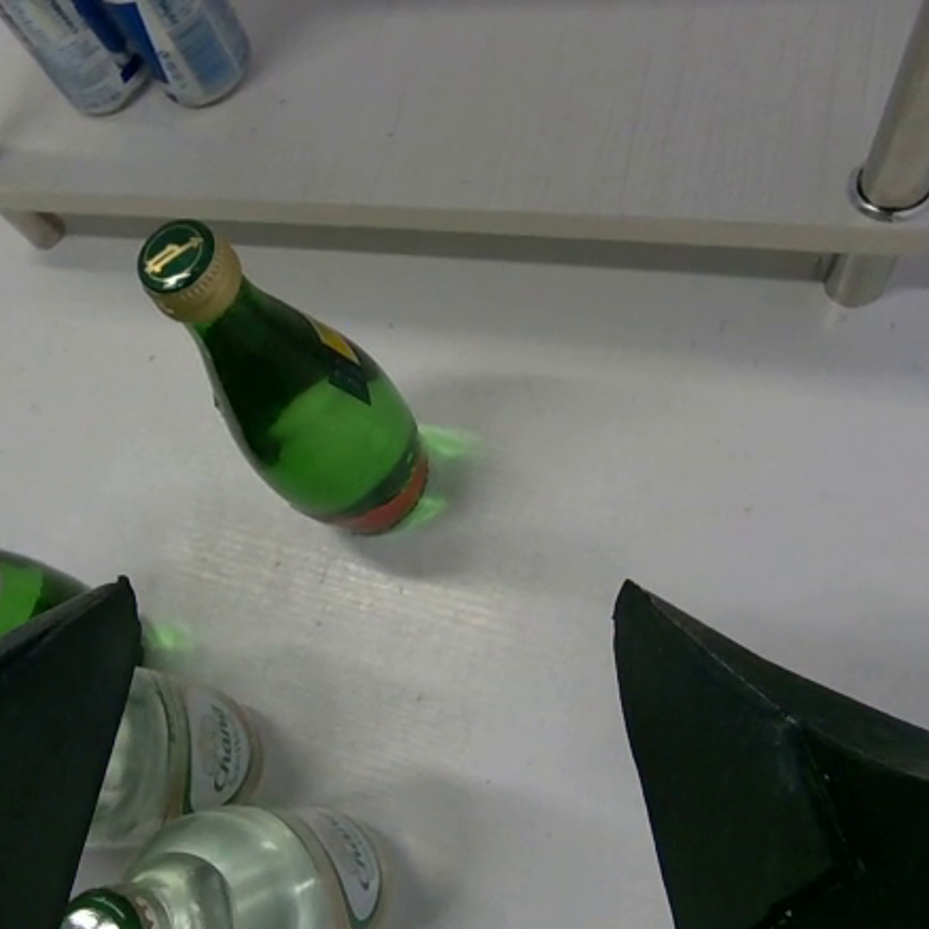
Looking through the camera, the small bottle at [244, 906] is about 9.1 inches away.
A gripper closing on the green bottle at [321, 423] needs an opening of about 2.0 inches.
For the can at [71, 37] versus the green bottle at [321, 423], the deeper object is the can.
